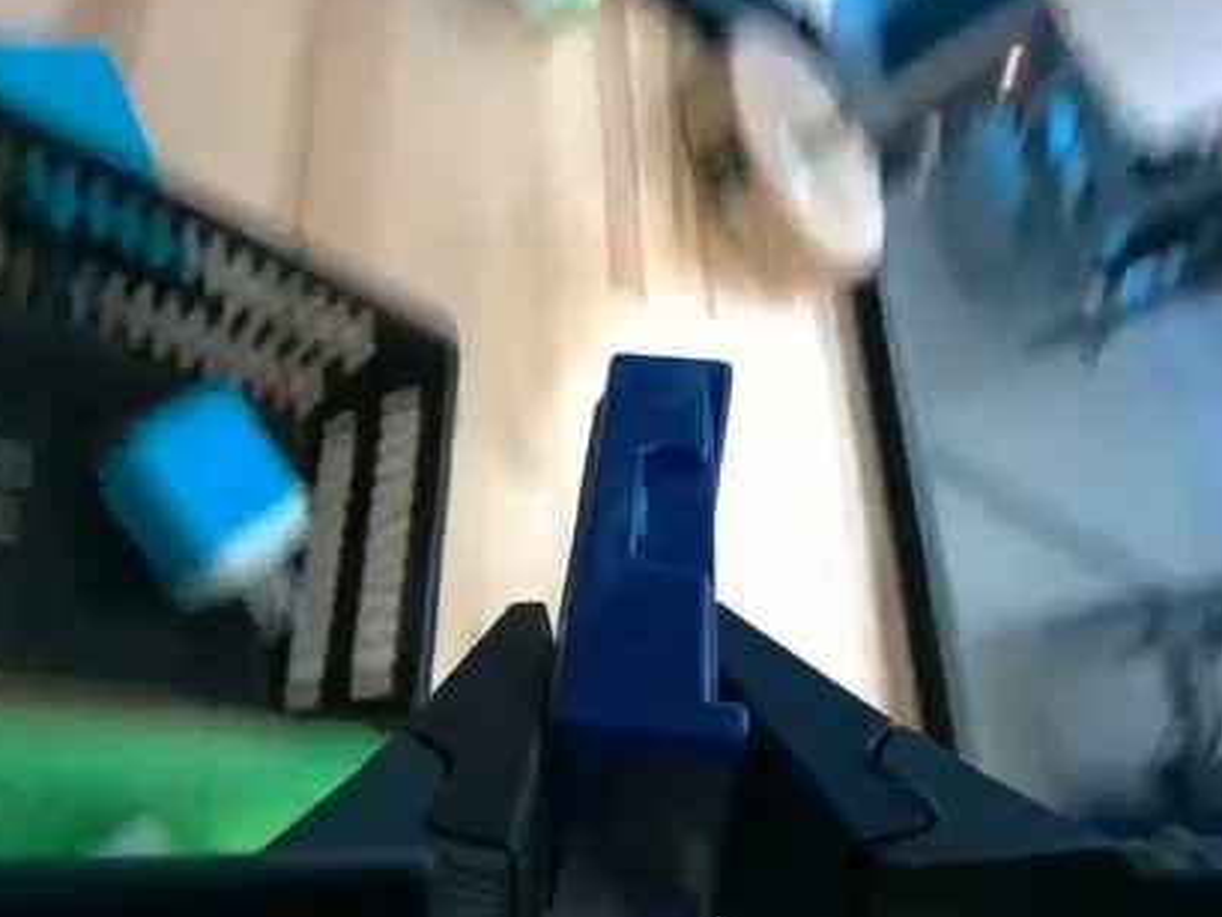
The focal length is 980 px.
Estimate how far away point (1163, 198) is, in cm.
294.5
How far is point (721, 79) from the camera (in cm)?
47.7
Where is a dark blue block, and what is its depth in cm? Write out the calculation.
Location: (640, 670)
Endpoints: (556, 658), (717, 663)
Apparent span = sqrt((717 - 556)**2 + (663 - 658)**2) = 161 px
True span ~ 1.4 cm
Distance from the camera = focal length * true span / apparent span = 980 * 1.4 / 161 = 8.5 cm
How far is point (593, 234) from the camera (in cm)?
40.9
